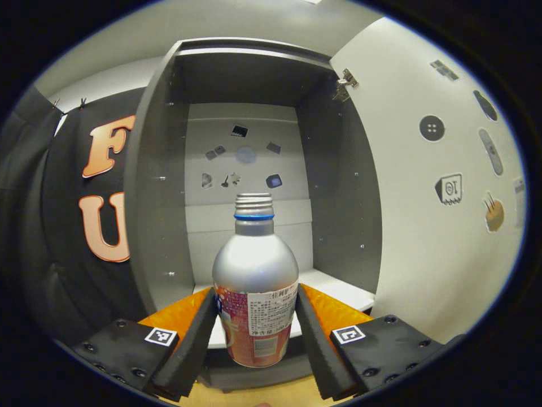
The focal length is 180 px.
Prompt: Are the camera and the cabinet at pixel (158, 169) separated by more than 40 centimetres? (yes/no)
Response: no

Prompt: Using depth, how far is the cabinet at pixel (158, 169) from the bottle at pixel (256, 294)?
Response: I'd say 24.5 centimetres.

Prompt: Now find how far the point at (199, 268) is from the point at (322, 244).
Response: 34.9 centimetres

